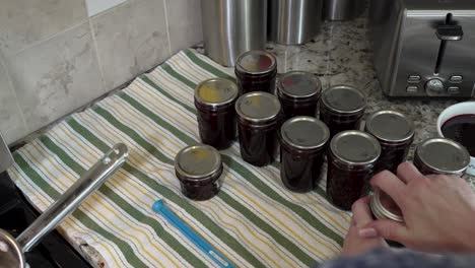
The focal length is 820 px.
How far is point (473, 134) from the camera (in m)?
1.150
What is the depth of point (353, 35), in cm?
140.1
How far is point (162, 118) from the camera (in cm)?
126.1
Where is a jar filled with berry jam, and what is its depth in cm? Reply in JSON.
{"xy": [350, 166], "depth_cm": 104.1}
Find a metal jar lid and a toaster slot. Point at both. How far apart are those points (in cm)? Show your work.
Metal jar lid: pixel (443, 155), depth ≈ 105.1 cm
Toaster slot: pixel (446, 38), depth ≈ 113.6 cm
Difference in the image plane ≈ 16.3 cm
Depth difference = 113.6 − 105.1 = 8.5 cm
Distance = √(difference in the image plane² + depth difference²) = √(16.3² + 8.5²) = 18.4 cm
